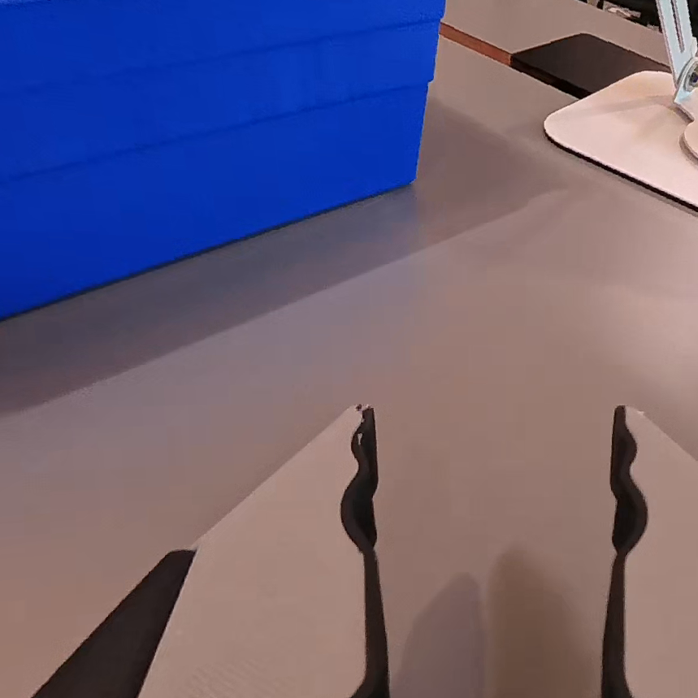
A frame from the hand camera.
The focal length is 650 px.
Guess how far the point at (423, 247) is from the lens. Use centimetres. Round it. 33 cm
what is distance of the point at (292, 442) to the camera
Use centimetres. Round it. 23 cm
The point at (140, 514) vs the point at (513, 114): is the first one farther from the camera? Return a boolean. false
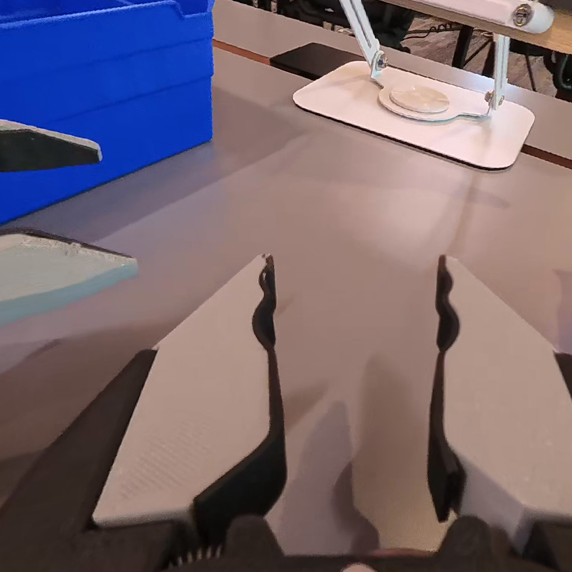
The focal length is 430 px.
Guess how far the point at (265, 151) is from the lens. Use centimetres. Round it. 36 cm
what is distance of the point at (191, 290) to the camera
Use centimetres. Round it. 25 cm
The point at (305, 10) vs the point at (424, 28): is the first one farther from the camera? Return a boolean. false
